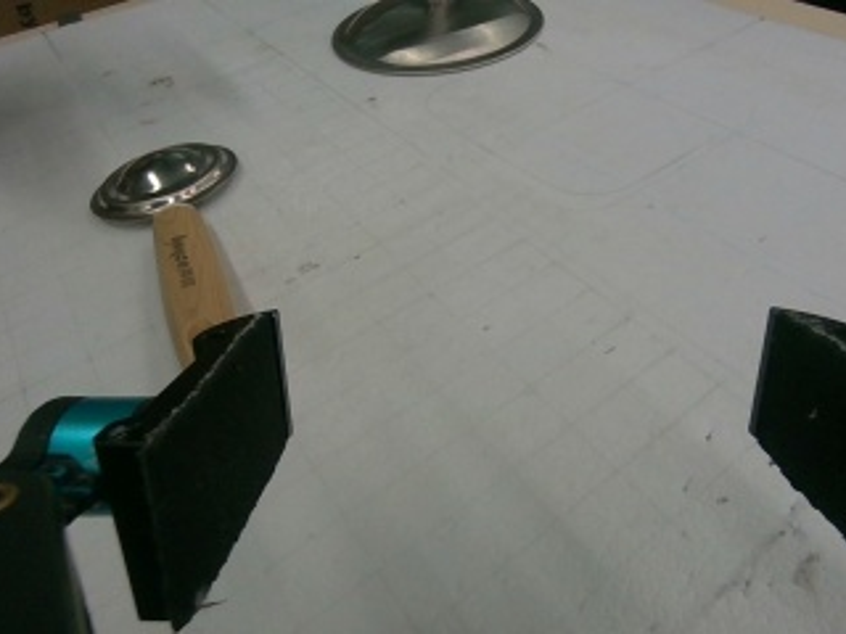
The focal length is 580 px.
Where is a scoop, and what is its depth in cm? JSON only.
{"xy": [170, 178], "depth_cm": 28.9}
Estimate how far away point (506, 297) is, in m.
0.222
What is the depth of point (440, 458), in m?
0.178
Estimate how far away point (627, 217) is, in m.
0.247
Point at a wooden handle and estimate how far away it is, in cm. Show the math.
Position in the image: (189, 268)
Edges: (162, 290), (223, 274)
Apparent size = sqrt((223 - 162)^2 + (290 - 274)^2) = 63 px
True size: about 2.2 cm
Distance = focal length * true size / apparent size = 580 * 2.2 / 63 = 20.3 cm
